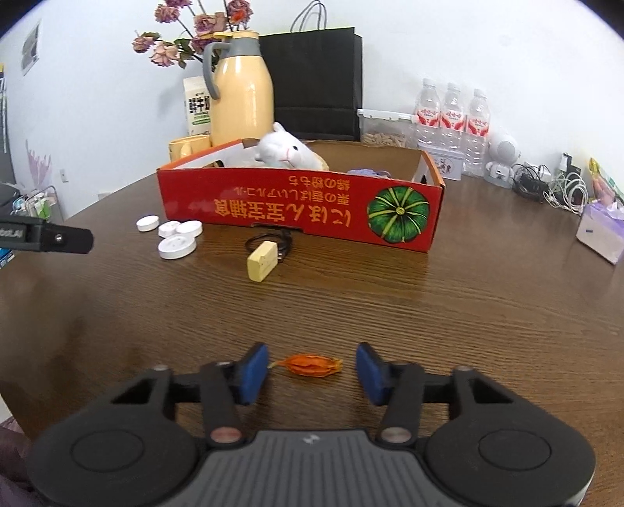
Q1. wondering how long the small orange dried pod is
A1. 1.6 in

Q2. Tell me how far into the scene the counter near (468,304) sits, measured from the camera.
A2. 8.3 in

